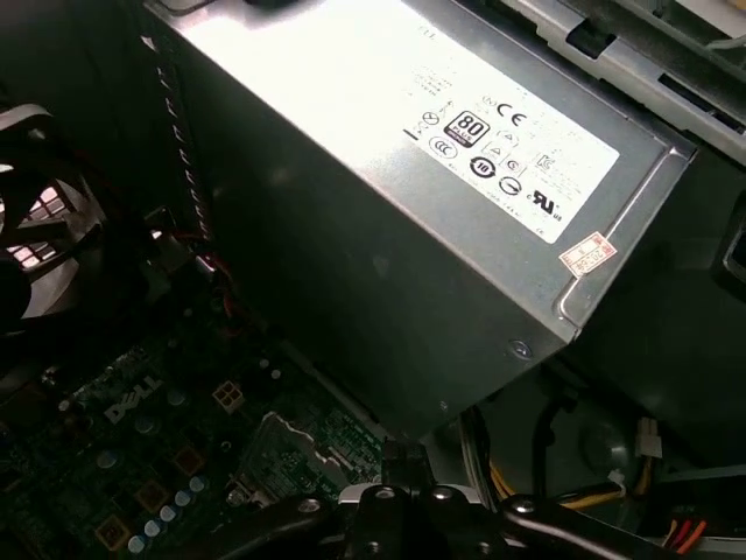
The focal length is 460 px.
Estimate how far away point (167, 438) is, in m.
0.204
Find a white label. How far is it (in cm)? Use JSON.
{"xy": [529, 158], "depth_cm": 12.0}
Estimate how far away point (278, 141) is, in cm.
12.2
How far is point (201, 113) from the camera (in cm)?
14.3
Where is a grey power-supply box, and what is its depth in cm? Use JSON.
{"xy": [436, 195], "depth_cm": 10.9}
